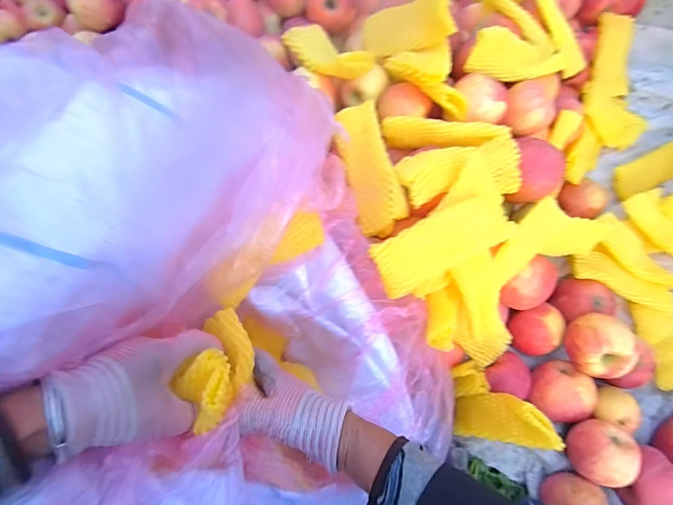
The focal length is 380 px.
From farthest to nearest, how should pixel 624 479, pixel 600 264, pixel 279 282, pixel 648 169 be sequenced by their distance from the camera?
1. pixel 648 169
2. pixel 600 264
3. pixel 624 479
4. pixel 279 282

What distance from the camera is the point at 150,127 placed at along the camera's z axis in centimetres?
30.1

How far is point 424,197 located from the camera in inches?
16.68

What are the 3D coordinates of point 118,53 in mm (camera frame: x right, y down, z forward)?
(-173, -157, 304)

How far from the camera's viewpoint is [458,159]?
0.438 meters

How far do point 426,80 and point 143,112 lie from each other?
321 millimetres

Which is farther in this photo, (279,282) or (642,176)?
(642,176)

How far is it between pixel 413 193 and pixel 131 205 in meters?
0.274

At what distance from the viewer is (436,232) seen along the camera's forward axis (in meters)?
0.415

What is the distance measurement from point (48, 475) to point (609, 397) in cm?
63.6

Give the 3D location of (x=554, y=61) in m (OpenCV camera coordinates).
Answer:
(0.311, -0.271, 0.545)

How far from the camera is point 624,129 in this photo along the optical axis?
0.658 meters

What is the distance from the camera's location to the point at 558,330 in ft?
1.759

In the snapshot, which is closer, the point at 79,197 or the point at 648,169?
the point at 79,197

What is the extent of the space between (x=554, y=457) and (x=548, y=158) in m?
0.401

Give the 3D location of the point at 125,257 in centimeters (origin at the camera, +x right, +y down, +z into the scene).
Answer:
(-15.8, 0.4, 28.7)

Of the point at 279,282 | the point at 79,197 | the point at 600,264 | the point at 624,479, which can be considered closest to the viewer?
the point at 79,197

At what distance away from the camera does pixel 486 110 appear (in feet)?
1.615

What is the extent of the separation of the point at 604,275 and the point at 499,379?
218mm

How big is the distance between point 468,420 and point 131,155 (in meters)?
0.518

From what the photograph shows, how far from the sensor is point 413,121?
480 millimetres

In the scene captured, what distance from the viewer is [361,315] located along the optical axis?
1.376 ft

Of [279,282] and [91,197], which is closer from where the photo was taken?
[91,197]
